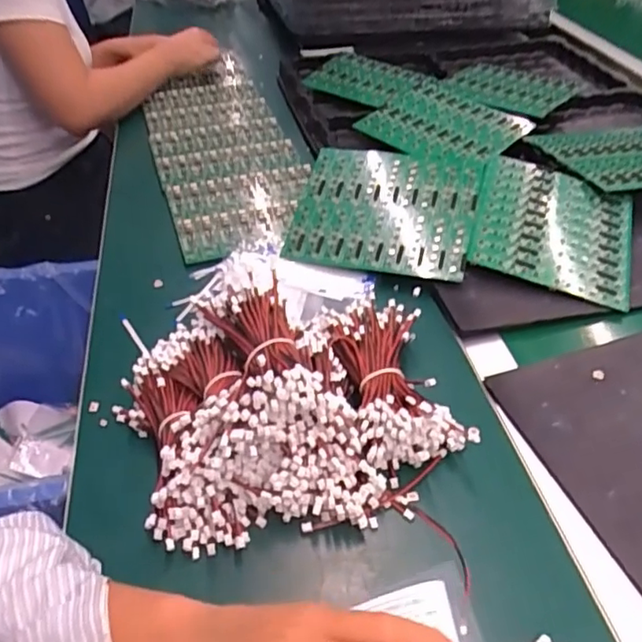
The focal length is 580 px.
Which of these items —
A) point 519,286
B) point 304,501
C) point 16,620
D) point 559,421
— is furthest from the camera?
point 519,286

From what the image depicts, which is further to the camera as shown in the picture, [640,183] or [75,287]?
[75,287]

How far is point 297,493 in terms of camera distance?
0.408 meters

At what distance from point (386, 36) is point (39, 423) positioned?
0.943 metres

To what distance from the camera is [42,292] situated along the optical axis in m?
0.877

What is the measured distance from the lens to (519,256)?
61.4 centimetres

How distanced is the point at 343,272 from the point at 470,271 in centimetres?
13.2

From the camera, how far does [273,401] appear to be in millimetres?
390

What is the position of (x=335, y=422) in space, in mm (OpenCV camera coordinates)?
(10, 73, 418)

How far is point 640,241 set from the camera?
25.53 inches

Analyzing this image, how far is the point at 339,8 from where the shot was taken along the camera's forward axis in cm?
106.6

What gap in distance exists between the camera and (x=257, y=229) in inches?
27.22

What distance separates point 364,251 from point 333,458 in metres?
0.270

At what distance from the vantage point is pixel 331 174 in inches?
27.26

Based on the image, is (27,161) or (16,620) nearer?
(16,620)

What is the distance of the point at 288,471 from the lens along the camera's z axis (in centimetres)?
41.5

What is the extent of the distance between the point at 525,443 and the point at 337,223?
30.9cm

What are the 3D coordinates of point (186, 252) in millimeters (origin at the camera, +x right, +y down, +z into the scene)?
(-153, -77, 662)

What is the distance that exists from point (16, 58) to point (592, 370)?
82.2cm

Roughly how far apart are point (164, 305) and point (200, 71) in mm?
578

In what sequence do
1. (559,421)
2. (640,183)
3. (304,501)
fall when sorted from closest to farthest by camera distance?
(304,501) < (559,421) < (640,183)

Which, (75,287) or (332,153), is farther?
(75,287)

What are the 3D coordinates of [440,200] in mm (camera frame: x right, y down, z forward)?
(133, -133, 646)
